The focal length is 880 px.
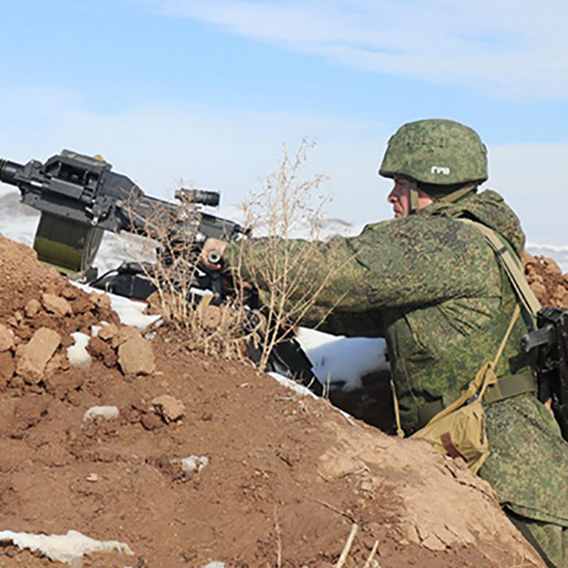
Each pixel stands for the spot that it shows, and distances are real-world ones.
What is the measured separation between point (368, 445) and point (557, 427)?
131 centimetres

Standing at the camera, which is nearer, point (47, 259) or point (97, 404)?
point (97, 404)

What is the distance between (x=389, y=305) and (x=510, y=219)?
81 cm

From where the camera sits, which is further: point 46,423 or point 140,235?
point 140,235

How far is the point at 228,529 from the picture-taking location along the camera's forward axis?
2949 mm

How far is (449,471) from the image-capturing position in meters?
3.65

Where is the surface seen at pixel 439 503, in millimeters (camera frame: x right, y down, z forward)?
(584, 823, 3318)

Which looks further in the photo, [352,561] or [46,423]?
[46,423]

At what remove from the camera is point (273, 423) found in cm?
363

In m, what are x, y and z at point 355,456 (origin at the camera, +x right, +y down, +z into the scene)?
(0.28, 0.68, 3.49)

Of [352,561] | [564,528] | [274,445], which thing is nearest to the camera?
[352,561]

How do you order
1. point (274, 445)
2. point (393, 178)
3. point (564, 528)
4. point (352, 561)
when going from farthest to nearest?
point (393, 178), point (564, 528), point (274, 445), point (352, 561)

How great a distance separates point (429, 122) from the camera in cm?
493

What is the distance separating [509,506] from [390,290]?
1.16 meters

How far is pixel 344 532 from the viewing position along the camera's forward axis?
2.96 metres

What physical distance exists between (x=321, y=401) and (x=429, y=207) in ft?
4.28

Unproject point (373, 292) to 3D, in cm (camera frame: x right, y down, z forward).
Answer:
(44, 4, 432)

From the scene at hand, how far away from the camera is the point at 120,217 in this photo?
5.20 m

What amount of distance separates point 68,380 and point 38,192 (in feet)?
6.43

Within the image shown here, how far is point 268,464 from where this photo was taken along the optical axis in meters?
3.28

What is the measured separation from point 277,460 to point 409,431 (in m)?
1.57

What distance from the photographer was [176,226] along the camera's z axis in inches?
185

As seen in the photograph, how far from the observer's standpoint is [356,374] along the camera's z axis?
5.94m
